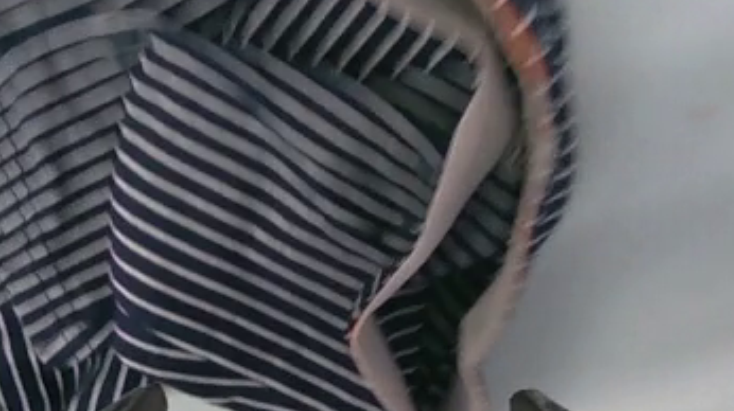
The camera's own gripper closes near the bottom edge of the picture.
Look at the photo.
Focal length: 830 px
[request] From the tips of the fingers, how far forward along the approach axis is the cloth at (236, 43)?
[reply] 12.7 centimetres.
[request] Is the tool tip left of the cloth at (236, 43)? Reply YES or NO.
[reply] NO.
